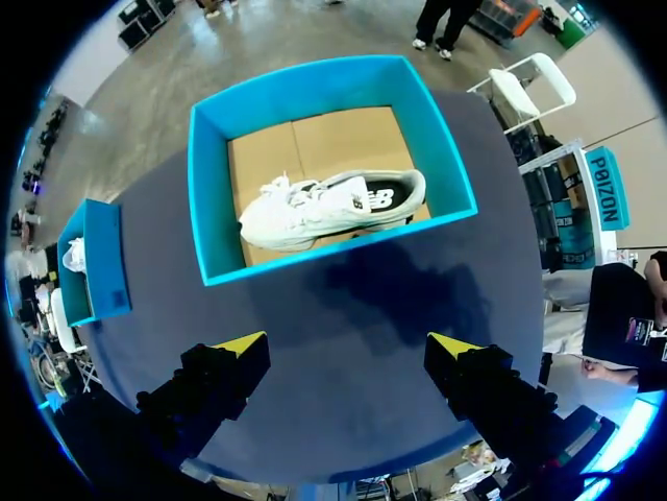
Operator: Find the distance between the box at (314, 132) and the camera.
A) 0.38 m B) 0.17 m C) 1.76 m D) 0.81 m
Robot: A
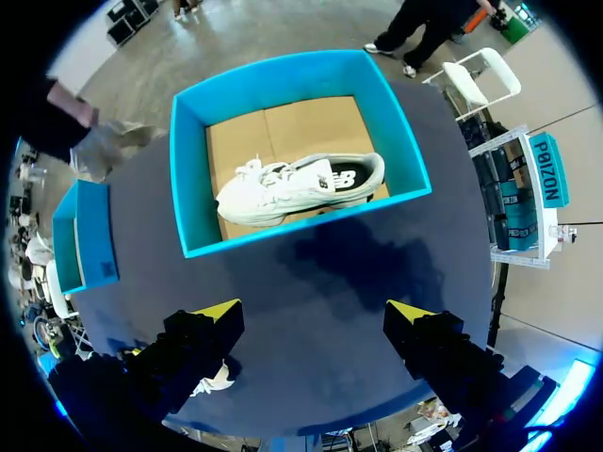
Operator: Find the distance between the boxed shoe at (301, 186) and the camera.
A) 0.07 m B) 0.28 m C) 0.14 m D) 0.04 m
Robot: B
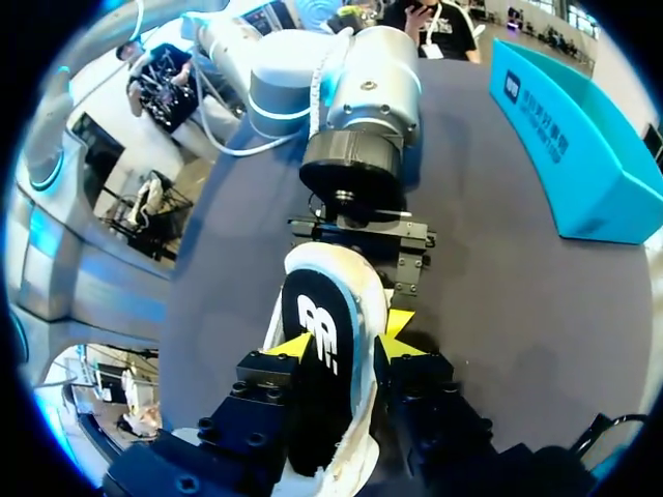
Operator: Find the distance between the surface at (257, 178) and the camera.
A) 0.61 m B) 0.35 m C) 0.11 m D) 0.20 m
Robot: B
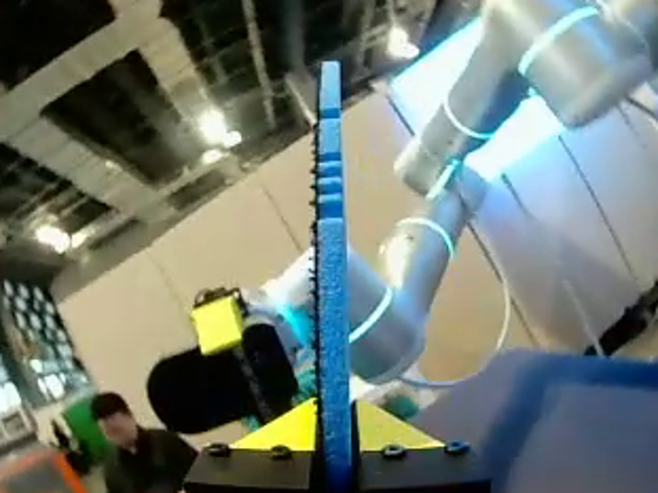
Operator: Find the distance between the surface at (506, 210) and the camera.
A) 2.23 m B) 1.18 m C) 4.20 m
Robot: A
